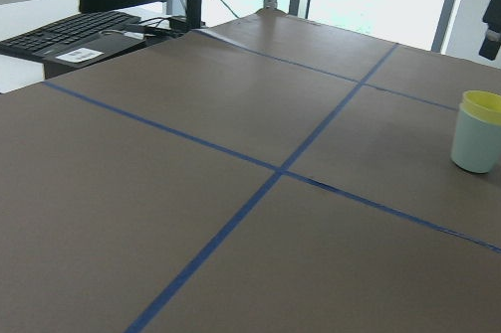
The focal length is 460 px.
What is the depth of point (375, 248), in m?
0.476
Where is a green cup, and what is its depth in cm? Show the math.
Pixel: (488, 117)
Endpoints: (469, 171), (495, 95)
Size in pixels = sqrt((495 - 469)^2 + (171 - 95)^2) = 80 px
True size: about 11.7 cm
Depth = focal length * true size / size in pixels = 460 * 11.7 / 80 = 67.3 cm
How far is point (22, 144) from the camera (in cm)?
53.6
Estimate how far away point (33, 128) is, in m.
0.569
